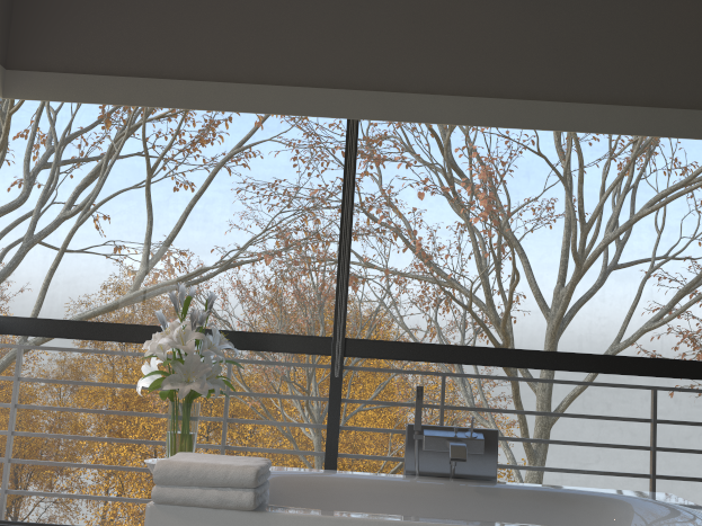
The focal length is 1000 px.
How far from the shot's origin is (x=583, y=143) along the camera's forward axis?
23.4 feet

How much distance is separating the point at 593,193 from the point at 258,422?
3388 mm

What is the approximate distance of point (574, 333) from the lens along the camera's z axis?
665cm

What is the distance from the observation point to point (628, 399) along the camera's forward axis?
259 inches

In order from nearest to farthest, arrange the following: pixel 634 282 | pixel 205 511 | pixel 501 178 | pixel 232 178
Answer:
pixel 205 511 < pixel 634 282 < pixel 232 178 < pixel 501 178

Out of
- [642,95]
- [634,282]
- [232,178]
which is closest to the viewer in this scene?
[642,95]

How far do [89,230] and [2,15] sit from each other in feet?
8.37

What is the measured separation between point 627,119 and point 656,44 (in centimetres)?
43

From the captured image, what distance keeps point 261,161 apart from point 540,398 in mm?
11841

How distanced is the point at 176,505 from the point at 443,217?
421 cm

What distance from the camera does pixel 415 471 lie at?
4.35 meters

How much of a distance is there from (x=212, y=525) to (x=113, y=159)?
50.3ft

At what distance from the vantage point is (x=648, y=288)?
675cm

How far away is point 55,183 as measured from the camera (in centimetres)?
2074

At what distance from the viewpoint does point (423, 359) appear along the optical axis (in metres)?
4.94

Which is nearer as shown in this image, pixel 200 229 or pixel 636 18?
pixel 636 18

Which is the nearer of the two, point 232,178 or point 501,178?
point 232,178

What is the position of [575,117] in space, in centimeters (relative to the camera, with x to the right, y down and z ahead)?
(113, -73, 501)

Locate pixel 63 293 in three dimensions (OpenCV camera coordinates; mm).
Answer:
(-2072, 217, 7213)

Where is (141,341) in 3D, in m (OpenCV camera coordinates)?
(-1.04, 0.39, 4.96)

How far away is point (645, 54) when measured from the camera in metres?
5.06

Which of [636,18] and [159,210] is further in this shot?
[159,210]

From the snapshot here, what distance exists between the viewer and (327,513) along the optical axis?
3047mm
